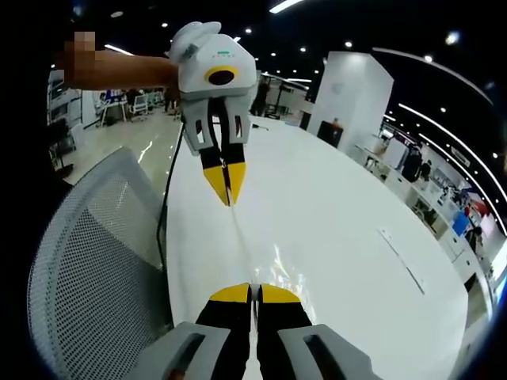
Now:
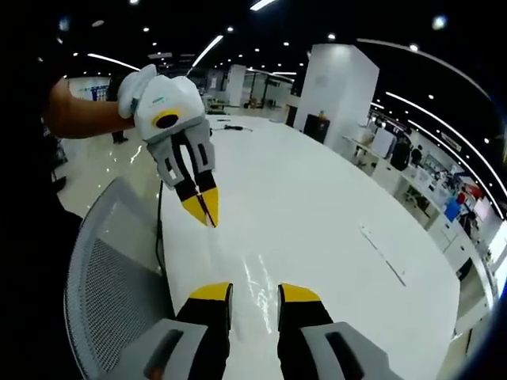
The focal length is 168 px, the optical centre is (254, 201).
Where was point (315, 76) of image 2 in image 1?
[331, 83]
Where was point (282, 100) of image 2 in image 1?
[295, 107]
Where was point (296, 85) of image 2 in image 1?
[311, 92]
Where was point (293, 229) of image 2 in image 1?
[316, 227]
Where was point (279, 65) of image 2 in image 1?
[294, 71]
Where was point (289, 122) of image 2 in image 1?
[303, 127]
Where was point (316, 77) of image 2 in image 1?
[331, 84]
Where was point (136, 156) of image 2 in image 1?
[147, 149]
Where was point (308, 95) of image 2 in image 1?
[322, 102]
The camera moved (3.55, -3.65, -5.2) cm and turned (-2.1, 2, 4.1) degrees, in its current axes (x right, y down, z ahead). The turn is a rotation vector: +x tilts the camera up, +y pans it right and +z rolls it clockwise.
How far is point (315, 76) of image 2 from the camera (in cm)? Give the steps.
In image 1: (331, 83)
Lens distortion: too large to triangulate
Estimated depth: about 211.4 cm
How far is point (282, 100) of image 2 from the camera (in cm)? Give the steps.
In image 1: (295, 107)
Lens distortion: too large to triangulate
Estimated depth: about 493.1 cm
